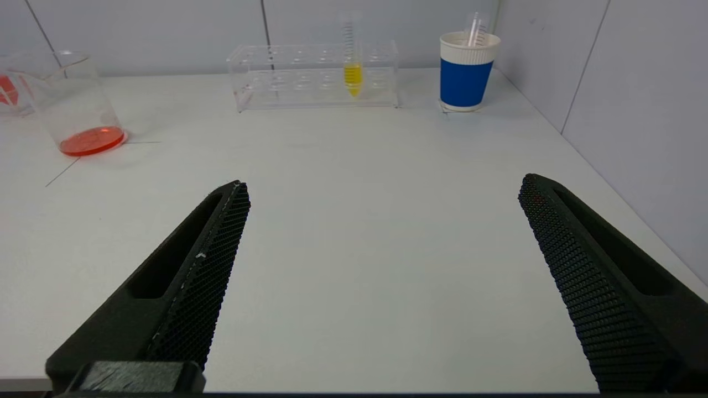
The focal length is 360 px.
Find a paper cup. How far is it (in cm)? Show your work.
Position in the image: (466, 61)
Endpoints: (470, 47), (470, 110)
Apparent size = 110 − 47 = 63 px
Physical size ≈ 8.5 cm
Distance from the camera = focal length × physical size ÷ apparent size = 360 × 8.5 ÷ 63 = 48.6 cm
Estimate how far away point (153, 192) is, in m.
0.369
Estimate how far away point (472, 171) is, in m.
0.383
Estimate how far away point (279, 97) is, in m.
0.536
